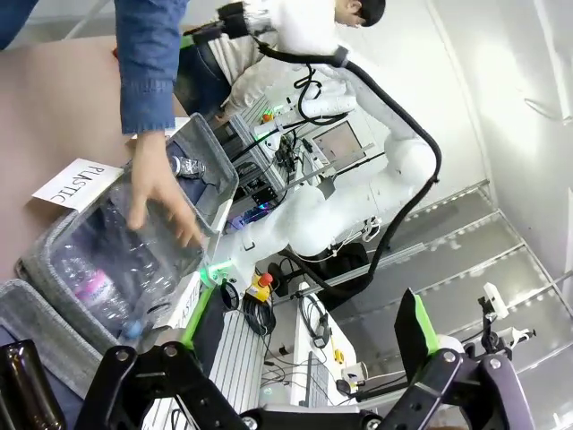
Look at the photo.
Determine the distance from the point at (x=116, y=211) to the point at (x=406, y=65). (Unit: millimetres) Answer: about 2461 millimetres
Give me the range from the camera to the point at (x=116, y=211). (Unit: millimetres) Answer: about 519 millimetres
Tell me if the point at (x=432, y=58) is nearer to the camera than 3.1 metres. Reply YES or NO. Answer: YES
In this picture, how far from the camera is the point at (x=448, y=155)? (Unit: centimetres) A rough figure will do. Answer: about 266 centimetres
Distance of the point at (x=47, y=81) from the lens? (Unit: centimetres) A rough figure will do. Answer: about 43 centimetres
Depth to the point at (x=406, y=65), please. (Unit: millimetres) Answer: about 2231 millimetres
